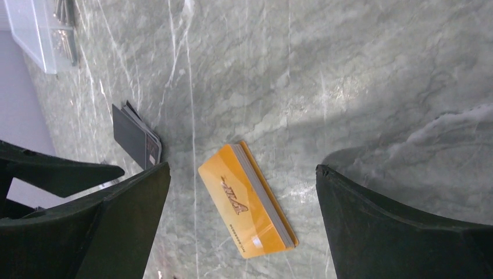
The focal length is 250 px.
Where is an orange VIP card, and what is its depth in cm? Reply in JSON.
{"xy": [246, 200], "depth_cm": 19.0}
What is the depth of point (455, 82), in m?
0.101
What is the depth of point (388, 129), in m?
0.122
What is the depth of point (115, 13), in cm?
27.6
